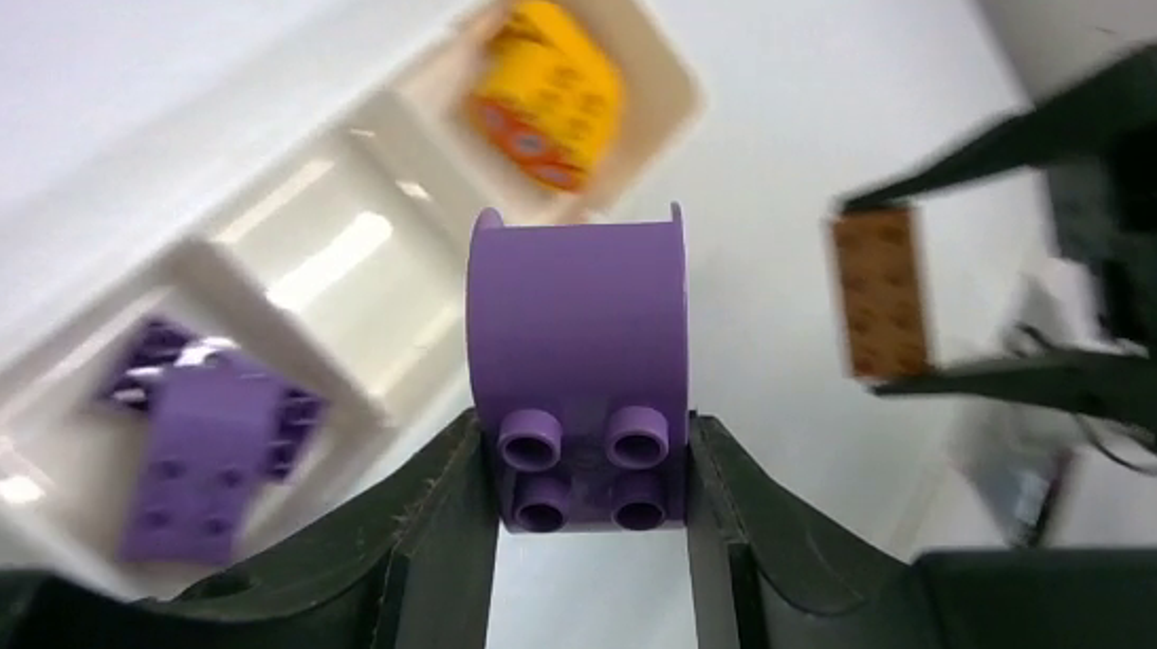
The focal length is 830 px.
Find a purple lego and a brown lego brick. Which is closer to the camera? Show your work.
Purple lego: pixel (576, 309), depth ≈ 12.5 cm
Brown lego brick: pixel (872, 242), depth ≈ 30.3 cm
Comparison: 12.5 < 30.3
Closer to the camera: purple lego
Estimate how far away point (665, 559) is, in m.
0.39
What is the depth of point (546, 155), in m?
0.36
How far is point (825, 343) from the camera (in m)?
0.49
